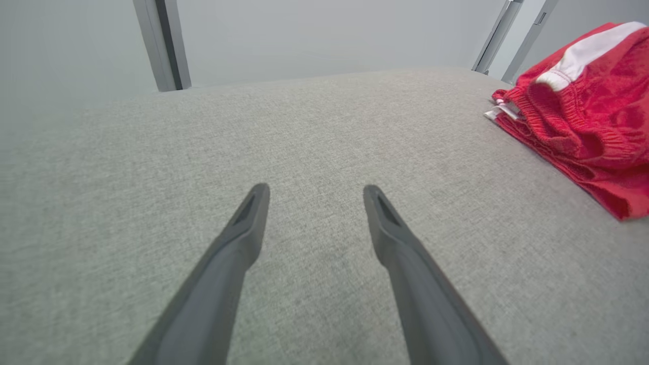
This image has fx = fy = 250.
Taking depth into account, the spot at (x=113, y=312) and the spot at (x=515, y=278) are 194 mm apart.
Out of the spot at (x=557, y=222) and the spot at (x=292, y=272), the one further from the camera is the spot at (x=557, y=222).
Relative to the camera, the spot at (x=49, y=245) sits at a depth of 111 mm.
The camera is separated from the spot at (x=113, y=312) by 95 mm.
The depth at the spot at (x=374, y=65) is 713 mm.
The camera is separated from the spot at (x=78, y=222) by 122 mm.
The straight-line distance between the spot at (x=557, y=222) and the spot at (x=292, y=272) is 190 mm.
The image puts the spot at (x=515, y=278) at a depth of 134 mm.
